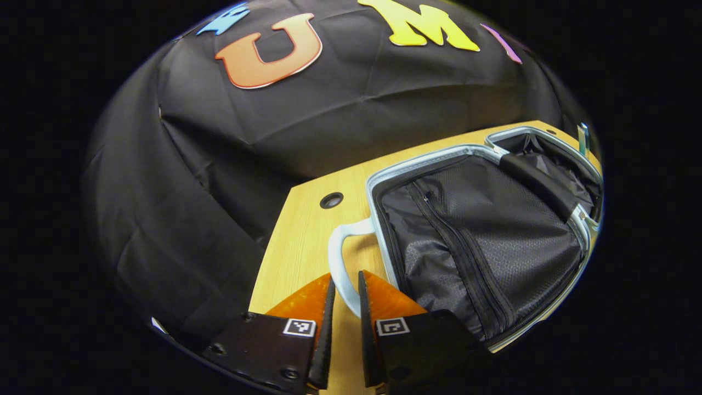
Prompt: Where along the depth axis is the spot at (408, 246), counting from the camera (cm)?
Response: 14.9 centimetres

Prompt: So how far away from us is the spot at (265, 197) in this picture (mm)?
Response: 480 millimetres

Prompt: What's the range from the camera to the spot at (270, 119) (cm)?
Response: 35.0 centimetres

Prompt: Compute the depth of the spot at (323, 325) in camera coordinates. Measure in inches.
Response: 2.7 inches

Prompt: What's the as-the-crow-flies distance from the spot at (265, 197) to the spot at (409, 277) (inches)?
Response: 18.5 inches

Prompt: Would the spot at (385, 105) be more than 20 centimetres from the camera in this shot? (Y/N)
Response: Y

